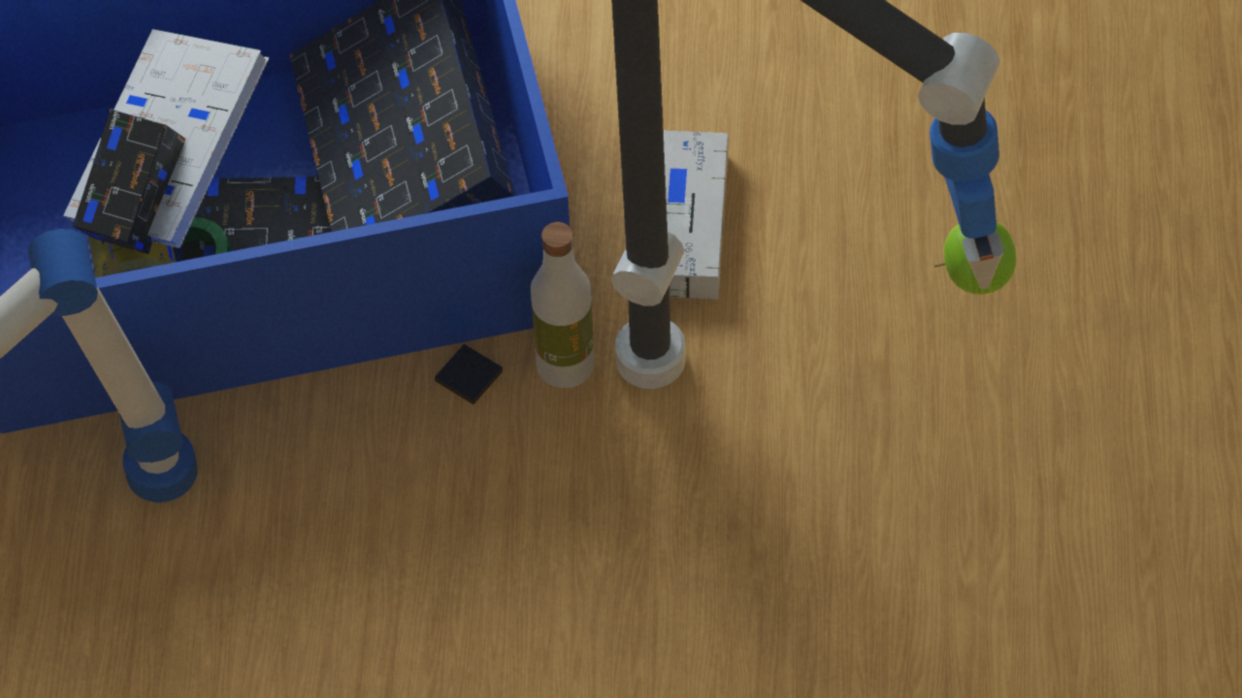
The tile at (469,374): less than 8m from camera? Write 1 for yes and 0 for no.

1

Guess how far the spot at (943,189) is from the lens. (Unit: m)

3.93

How much distance separates the camera from the box at (400,114)? (Unit: m)

3.86

